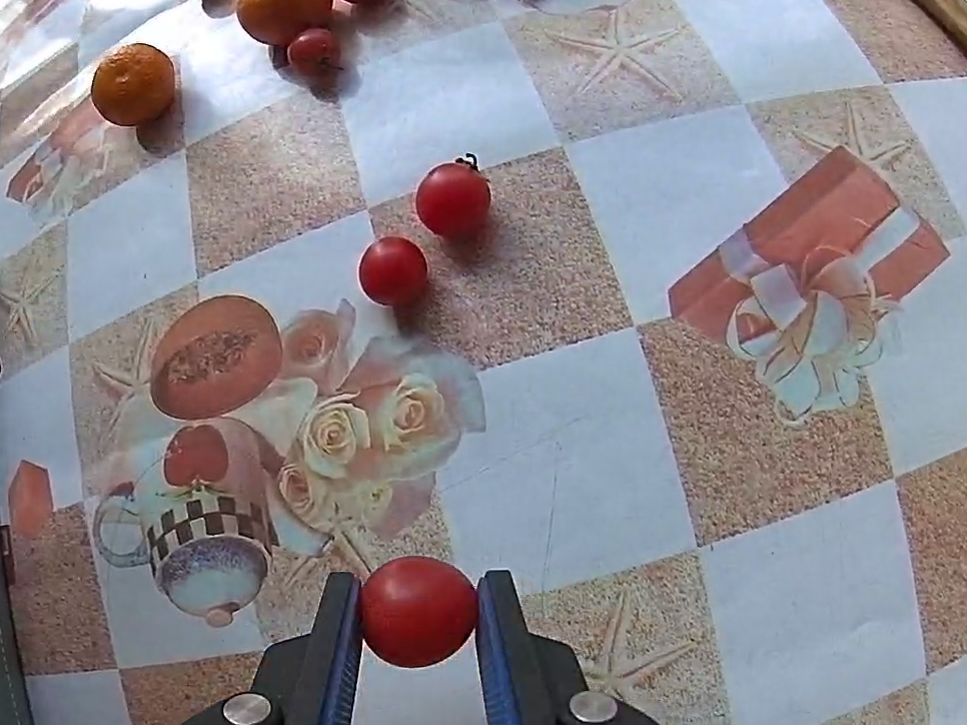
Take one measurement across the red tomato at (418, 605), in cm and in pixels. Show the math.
Real size ~ 2.1 cm
Edges: (418, 557), (418, 666)
Size in the image = 666 - 557 = 109 px
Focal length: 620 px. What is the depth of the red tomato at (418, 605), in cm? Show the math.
Depth = focal length * real size / size in the image = 620 * 2.1 / 109 = 11.9 cm
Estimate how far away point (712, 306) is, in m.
0.158
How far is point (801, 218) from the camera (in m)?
0.153
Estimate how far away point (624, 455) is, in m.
0.160
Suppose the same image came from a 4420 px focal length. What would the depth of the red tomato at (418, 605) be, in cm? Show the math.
Depth = focal length * real size / size in the image = 4420 * 2.1 / 109 = 85.2 cm
